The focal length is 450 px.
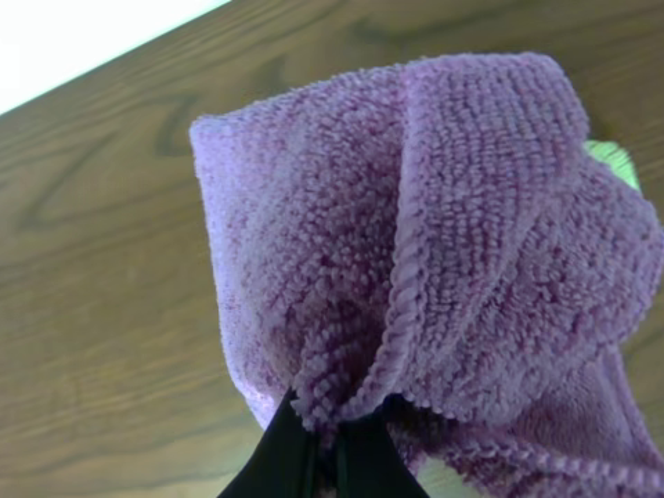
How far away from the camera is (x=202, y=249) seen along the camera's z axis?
0.32 meters

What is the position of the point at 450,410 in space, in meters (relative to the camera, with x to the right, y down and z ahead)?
(0.022, 0.030, 0.083)

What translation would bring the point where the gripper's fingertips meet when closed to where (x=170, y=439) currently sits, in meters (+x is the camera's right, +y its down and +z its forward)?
(-0.110, 0.097, 0.213)

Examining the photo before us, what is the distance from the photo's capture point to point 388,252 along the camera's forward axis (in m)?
0.08

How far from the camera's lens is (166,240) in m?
0.33

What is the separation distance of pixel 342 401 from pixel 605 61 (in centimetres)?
28.8

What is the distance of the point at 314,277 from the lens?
8.2 centimetres

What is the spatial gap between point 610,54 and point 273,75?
0.22 meters

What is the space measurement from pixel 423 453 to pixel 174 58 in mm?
348

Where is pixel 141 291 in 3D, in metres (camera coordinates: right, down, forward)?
(-0.140, 0.031, 0.327)

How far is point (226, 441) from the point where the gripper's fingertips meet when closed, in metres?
0.23

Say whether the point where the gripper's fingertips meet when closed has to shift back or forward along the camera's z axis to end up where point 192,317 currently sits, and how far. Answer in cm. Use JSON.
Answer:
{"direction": "forward", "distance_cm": 22.0}

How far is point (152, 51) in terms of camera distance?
0.35 meters

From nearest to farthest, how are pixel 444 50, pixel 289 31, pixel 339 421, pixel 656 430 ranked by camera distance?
pixel 339 421
pixel 656 430
pixel 444 50
pixel 289 31

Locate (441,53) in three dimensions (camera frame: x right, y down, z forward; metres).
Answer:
(0.072, -0.128, 0.293)

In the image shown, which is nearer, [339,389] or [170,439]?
[339,389]

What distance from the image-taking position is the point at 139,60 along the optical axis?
35.5 centimetres

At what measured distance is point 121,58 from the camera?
1.181 ft

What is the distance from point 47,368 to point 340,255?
0.35 metres

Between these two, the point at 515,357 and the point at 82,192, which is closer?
the point at 515,357

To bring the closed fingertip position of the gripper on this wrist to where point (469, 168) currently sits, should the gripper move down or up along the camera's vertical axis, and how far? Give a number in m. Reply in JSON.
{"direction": "up", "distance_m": 0.050}

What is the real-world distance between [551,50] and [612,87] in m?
0.04

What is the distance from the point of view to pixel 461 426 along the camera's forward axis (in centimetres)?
8.7

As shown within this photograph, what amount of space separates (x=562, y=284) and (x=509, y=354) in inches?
0.69

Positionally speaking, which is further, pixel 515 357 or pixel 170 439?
pixel 170 439

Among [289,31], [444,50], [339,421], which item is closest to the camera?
[339,421]

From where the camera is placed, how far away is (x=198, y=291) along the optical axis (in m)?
0.32
